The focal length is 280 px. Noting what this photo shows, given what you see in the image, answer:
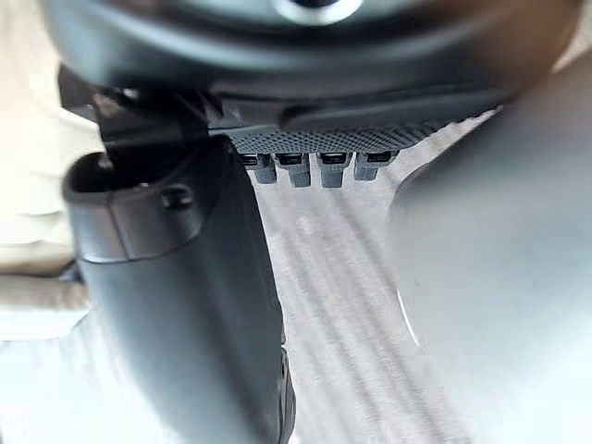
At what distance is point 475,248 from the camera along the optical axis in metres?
0.071

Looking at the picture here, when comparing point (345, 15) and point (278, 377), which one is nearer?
point (345, 15)

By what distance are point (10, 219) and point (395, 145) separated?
1126 millimetres

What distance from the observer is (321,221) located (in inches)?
27.77

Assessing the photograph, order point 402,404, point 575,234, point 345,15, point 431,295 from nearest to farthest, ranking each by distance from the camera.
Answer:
point 345,15
point 575,234
point 431,295
point 402,404

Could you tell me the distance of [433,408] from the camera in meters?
0.572

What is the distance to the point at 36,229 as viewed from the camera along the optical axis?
86.3cm

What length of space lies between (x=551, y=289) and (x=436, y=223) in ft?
0.099

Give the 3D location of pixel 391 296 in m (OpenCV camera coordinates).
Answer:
(0.198, 0.156, 0.620)

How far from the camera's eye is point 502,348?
0.214 ft

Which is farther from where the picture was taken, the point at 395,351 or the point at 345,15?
the point at 395,351

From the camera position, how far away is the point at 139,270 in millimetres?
43

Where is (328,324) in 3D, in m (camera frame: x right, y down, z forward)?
(0.066, 0.242, 0.690)

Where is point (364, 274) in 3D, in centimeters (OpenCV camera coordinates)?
(14.6, 11.2, 65.1)

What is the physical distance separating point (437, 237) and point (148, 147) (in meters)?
0.075

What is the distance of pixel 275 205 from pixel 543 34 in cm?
74.1

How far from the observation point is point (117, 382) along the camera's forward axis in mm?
1125

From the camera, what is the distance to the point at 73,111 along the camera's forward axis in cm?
4.6

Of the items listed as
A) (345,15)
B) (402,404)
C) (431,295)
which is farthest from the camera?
(402,404)

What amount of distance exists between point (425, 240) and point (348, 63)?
6.0cm

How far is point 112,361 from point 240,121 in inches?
56.93

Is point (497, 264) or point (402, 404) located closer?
point (497, 264)

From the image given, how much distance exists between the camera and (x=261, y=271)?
6.8cm
